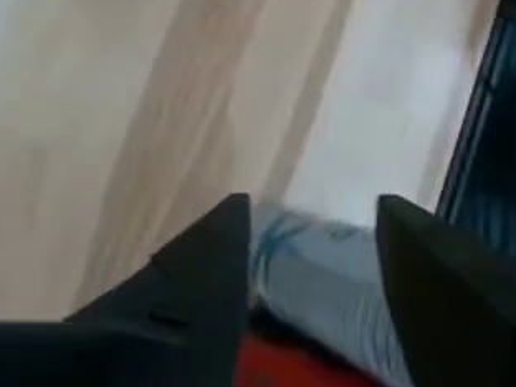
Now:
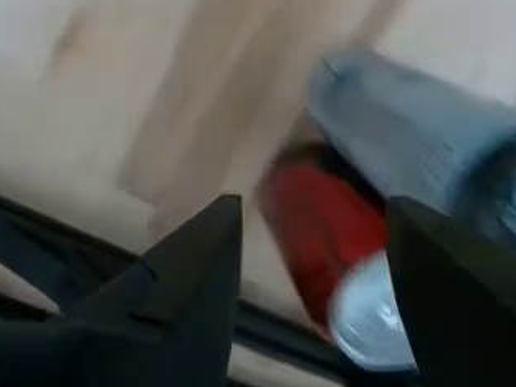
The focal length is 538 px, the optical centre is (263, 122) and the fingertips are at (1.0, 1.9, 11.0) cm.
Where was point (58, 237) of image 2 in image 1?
out of view
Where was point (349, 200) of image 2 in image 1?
[310, 371]
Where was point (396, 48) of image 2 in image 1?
[301, 198]
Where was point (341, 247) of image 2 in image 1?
out of view
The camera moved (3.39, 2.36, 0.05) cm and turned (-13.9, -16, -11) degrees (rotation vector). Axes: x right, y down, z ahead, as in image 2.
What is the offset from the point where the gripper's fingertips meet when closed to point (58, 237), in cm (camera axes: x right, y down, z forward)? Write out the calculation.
In image 1: out of view, so can't triangulate
Depth ≈ 29.0 cm
Right of the camera = (x - centre x) · depth / focal length = (58 - 263) · 29.0 / 538 = -11.1 cm
Down from the camera = (y - centre y) · depth / focal length = (237 - 122) · 29.0 / 538 = 6.2 cm
Offset = (right, down, depth) - fingertips = (-11.1, 6.2, 29.0) - (1.0, 1.9, 11.0) = (-12.1, 4.3, 18.0) cm
Would closing now pinch that exact spot? no
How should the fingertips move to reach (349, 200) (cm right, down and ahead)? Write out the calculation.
In image 1: (310, 371)
Lens distortion: small
Without the rotation = (310, 371) rotated by (13.9, 16, 11) degrees = (422, 253)
Parallax in x = 422 - 349 = 73 px
Pixels from centre = 422 - 263 = 159 px
Depth = (focal length · move right - pixels from centre · move ahead) / parallax = (538 · 3.39 - 159 · 0.05) / 73 = (1823.82 - 7.95) / 73 = 1815.87 / 73 = 24.9 cm
Right of the camera = (x - centre x) · depth / focal length = (349 - 263) · 24.9 / 538 = 4.0 cm
Down from the camera = (y - centre y) · depth / focal length = (200 - 122) · 24.9 / 538 = 3.6 cm
Offset = (right, down, depth) - fingertips = (4.0, 3.6, 24.9) - (1.0, 1.9, 11.0) = (3.0, 1.7, 13.9) cm
Would closing now pinch that exact spot? no
